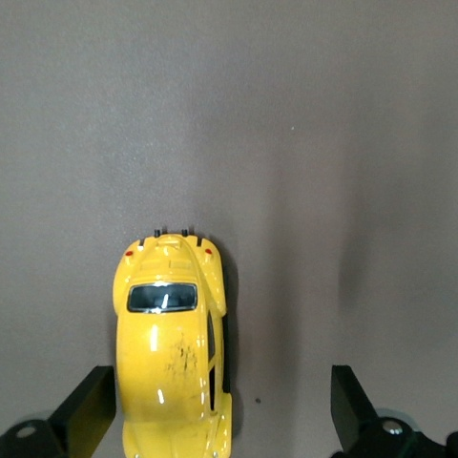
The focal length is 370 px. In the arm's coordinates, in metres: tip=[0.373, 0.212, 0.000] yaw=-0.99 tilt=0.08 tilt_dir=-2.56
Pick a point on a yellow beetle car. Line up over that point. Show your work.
Yellow beetle car: pixel (169, 290)
Spot straight below the gripper: (224, 372)
Offset right in the image ≈ -0.018 m
Offset up in the image ≈ 0.046 m
Image right, in the arm's axes = (cos(yaw), sin(yaw)) = (cos(-0.99), sin(-0.99)) = (0.549, -0.836)
Image up, in the arm's axes = (-sin(yaw), cos(yaw)) = (0.836, 0.549)
Move = offset right × image right + offset up × image up = -0.018 × (0.549, -0.836) + 0.046 × (0.836, 0.549) = (0.029, 0.040) m
New position = tip + move = (0.373, 0.212) + (0.029, 0.040) = (0.402, 0.252) m
Length of the move = √(0.029² + 0.040²) = 0.049 m
Lined up before moving (within 0.02 m)? 0.049 ≥ 0.02, so no
